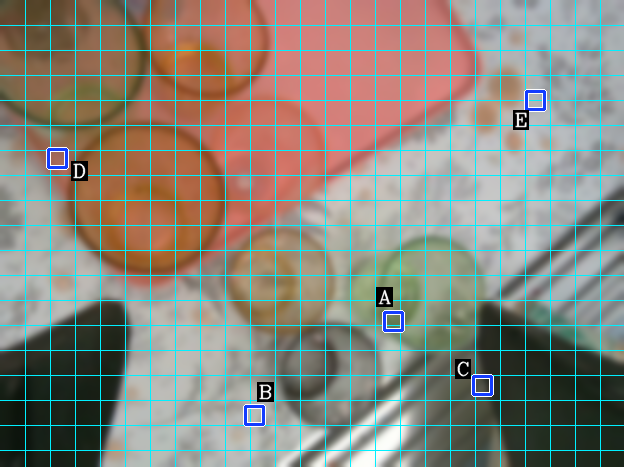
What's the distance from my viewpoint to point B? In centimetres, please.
Approx. 44.8 centimetres.
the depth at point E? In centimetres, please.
Approx. 56.1 centimetres.
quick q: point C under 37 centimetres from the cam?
No.
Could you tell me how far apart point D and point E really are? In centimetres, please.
Approx. 43.9 centimetres.
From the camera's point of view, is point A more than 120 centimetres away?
No.
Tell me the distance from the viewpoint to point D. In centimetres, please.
Approx. 42.0 centimetres.
